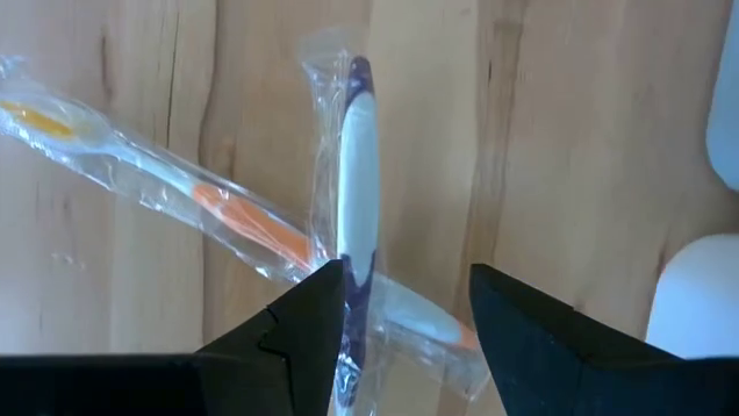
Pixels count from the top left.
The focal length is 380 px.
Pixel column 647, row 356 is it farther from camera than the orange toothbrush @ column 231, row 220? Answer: No
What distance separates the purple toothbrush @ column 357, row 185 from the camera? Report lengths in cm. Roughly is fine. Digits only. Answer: 12
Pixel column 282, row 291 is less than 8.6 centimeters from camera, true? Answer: No
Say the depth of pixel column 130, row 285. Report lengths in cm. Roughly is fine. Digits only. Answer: 14
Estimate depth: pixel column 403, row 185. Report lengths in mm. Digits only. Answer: 137
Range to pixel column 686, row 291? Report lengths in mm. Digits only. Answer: 132
